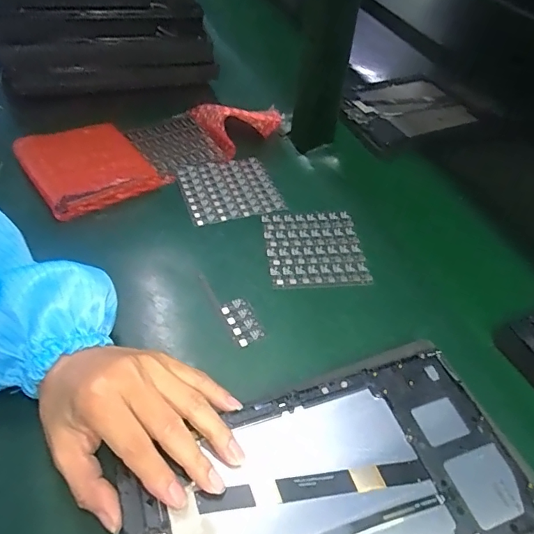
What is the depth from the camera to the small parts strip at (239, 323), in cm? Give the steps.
Edge pixels: (231, 300), (252, 342)
Real size across the view ≈ 4.0 cm
Size in pixels = √((252 - 231)² + (342 - 300)²) = 47 px
Focal length ≈ 460 px
Distance from the camera = focal length × real size / size in pixels = 460 × 4.0 / 47 = 39.1 cm
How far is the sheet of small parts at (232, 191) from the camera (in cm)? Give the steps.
Edge pixels: (183, 198), (272, 181)
Real size across the view ≈ 10.2 cm
Size in pixels = √((272 - 183)² + (198 - 181)²) = 91 px
Distance from the camera = focal length × real size / size in pixels = 460 × 10.2 / 91 = 51.6 cm
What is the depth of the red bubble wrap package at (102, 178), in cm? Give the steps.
Edge pixels: (12, 145), (172, 180)
Real size across the view ≈ 18.2 cm
Size in pixels = √((172 - 12)² + (180 - 145)²) = 164 px
Distance from the camera = focal length × real size / size in pixels = 460 × 18.2 / 164 = 51.0 cm
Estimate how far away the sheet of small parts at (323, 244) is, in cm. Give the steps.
Edge pixels: (265, 250), (362, 250)
Real size across the view ≈ 9.7 cm
Size in pixels = 362 - 265 = 97 px
Distance from the camera = focal length × real size / size in pixels = 460 × 9.7 / 97 = 46.0 cm
